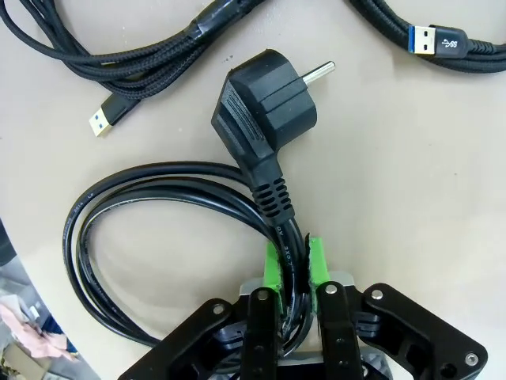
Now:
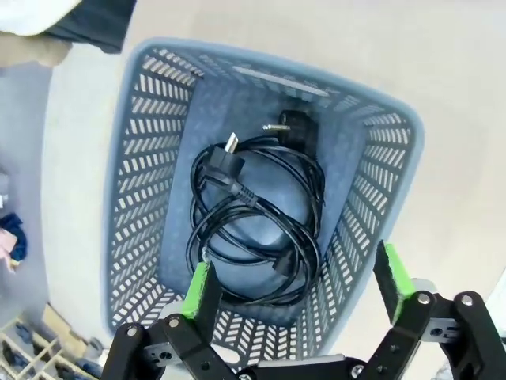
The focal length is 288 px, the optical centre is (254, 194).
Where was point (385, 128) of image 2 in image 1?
out of view
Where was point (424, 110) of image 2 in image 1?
[460, 299]
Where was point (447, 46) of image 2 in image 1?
[501, 193]
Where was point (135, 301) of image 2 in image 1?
out of view
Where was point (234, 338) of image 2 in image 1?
out of view
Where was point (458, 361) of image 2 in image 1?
on the gripper
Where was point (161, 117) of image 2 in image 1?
out of view
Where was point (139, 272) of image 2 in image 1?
out of view
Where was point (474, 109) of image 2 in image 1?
out of view
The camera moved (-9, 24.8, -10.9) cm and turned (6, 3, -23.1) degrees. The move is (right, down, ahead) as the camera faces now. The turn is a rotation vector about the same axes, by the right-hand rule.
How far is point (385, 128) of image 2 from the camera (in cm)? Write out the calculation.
Same point in image 1: out of view, so can't triangulate
Depth ≈ 23.1 cm
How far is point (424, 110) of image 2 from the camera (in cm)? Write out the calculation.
Same point in image 1: (460, 299)
Lens distortion: too large to triangulate
Depth ≈ 27.5 cm
